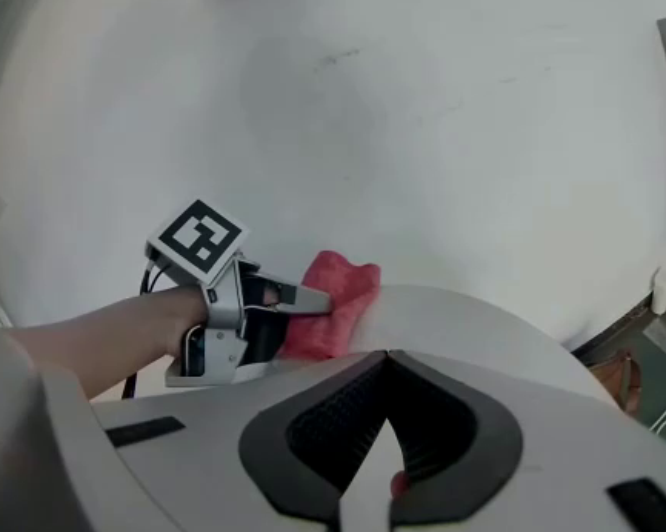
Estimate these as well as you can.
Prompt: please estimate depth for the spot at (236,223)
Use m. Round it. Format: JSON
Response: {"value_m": 0.21}

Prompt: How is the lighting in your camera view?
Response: Dim and muted

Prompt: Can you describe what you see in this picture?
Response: A person's arm wearing a metal gripper device with a black-and-white square marker reaches in from the left and holds a red cloth against a pale curved surface, with dark gripper jaws in the foreground.

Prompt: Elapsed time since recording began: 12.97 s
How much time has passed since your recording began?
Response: 12.97 s

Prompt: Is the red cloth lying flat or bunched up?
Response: The red cloth is bunched up.

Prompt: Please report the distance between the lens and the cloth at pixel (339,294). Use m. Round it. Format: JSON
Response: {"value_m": 0.29}

